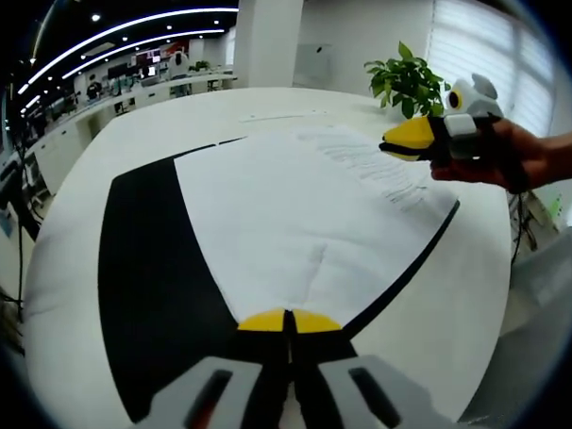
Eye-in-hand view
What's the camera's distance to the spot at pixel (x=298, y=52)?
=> 2683 millimeters.
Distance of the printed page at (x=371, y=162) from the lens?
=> 284 millimeters.
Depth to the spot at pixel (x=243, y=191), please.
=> 210 millimeters.
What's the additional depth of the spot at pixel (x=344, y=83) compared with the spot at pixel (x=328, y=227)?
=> 2243 millimeters.
